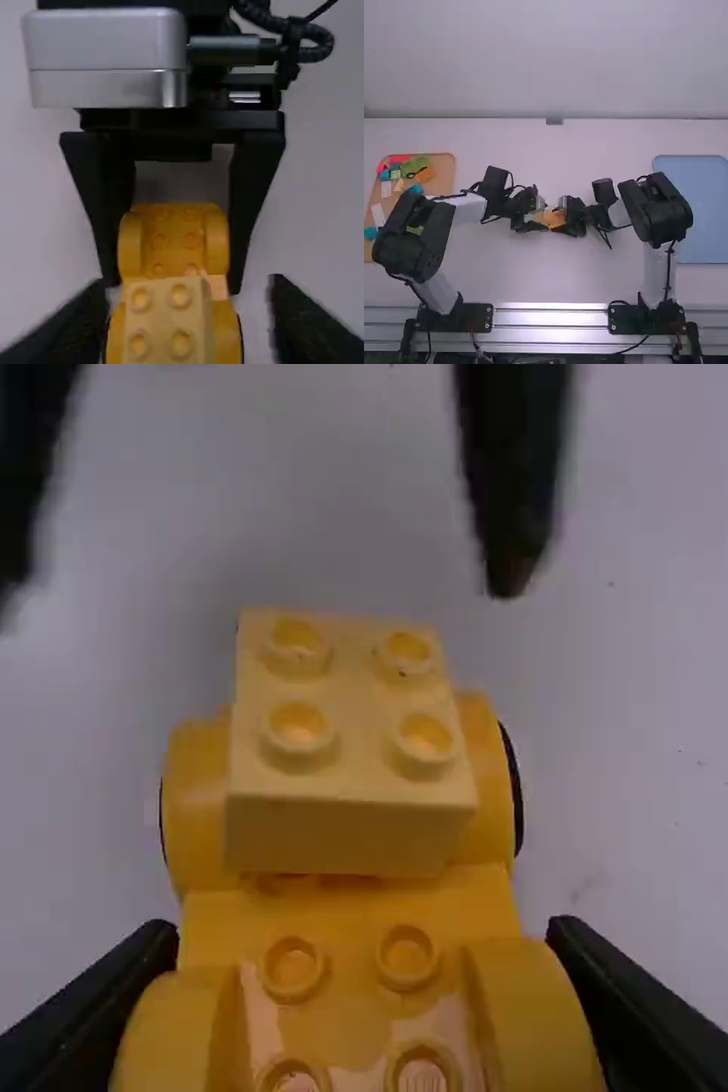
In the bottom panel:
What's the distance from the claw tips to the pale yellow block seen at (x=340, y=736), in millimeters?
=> About 39 mm from the pale yellow block seen at (x=340, y=736).
